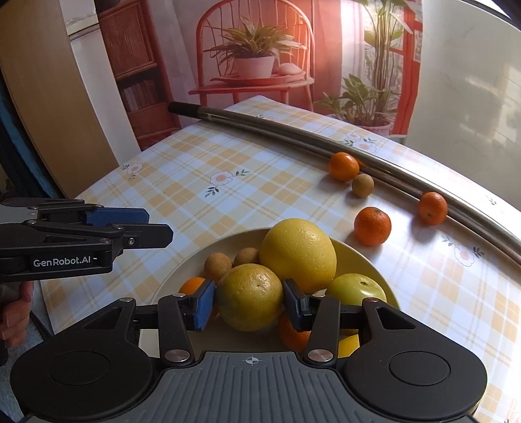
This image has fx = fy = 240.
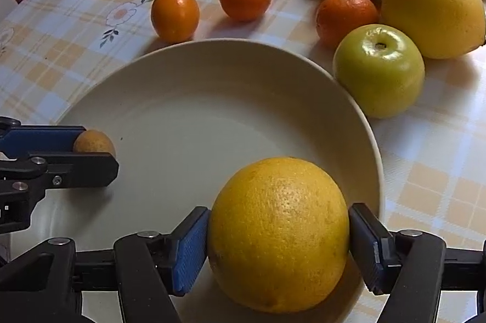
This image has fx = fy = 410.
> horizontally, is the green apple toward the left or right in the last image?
Right
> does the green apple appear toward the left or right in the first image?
Right
